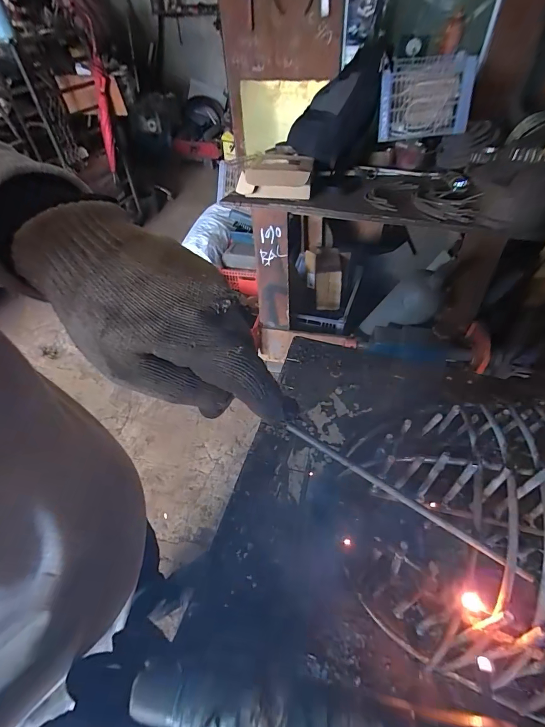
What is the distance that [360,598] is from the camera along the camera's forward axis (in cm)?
28.8

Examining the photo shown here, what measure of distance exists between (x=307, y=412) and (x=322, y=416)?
17 millimetres

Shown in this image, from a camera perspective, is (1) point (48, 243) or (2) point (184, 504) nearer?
(1) point (48, 243)

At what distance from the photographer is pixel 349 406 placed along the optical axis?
408 millimetres

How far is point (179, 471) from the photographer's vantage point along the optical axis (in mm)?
1323

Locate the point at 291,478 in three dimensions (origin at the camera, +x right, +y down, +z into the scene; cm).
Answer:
(1.9, 11.5, 35.6)

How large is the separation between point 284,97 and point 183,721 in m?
2.235

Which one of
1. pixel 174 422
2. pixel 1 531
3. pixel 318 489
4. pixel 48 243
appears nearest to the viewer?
pixel 48 243

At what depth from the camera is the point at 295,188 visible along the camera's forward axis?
1059 mm

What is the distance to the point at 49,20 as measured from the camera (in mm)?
1697

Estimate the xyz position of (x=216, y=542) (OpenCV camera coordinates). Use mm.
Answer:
(-50, 158, 316)

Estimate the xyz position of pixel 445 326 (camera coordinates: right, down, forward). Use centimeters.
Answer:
(59.2, -12.7, 121.7)

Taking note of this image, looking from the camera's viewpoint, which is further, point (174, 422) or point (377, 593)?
point (174, 422)

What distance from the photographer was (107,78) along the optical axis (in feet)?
6.306

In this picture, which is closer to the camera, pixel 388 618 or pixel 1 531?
pixel 1 531

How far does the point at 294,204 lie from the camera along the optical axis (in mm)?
1063

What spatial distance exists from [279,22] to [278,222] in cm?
99.7

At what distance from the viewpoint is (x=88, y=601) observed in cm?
27.6

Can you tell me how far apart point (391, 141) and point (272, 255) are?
59.3 cm

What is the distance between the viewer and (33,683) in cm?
23.9

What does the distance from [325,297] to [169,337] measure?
57.83 inches

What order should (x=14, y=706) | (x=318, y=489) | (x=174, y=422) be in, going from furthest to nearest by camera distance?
(x=174, y=422), (x=318, y=489), (x=14, y=706)

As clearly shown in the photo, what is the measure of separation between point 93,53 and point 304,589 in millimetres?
2681
